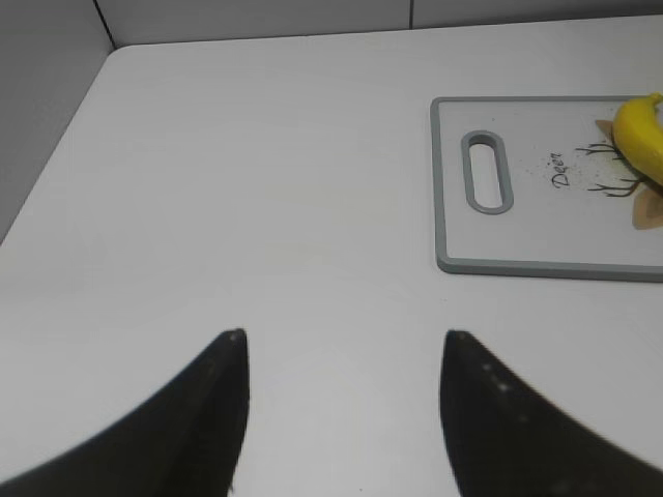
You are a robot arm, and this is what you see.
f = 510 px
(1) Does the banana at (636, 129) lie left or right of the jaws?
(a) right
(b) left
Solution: (a)
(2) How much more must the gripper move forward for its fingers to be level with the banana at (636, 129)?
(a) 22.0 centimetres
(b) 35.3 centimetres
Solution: (b)
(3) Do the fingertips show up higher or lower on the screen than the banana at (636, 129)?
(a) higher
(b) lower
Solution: (b)
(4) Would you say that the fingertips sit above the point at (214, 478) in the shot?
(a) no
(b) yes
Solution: (b)
